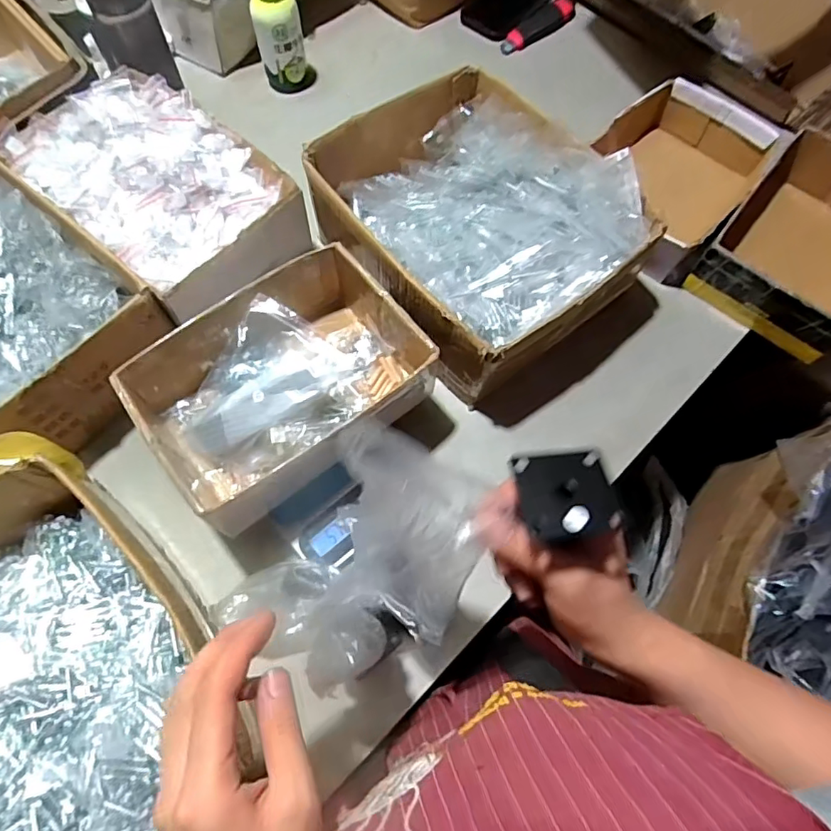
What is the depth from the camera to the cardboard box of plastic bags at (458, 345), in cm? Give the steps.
Edges: (376, 105), (568, 337)
True size parallel to the image plane: about 33.8 cm
Size in the image = sqrt((568 - 376)^2 + (337 - 105)^2) = 301 px
Focal length: about 540 px
Distance from the camera = focal length * true size / size in the image = 540 * 33.8 / 301 = 60.6 cm
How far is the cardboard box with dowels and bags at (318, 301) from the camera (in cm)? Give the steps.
Edges: (161, 464), (391, 296)
True size parallel to the image plane: about 27.7 cm
Size in the image = sqrt((391 - 161)^2 + (464 - 296)^2) = 285 px
Distance from the camera = focal length * true size / size in the image = 540 * 27.7 / 285 = 52.5 cm
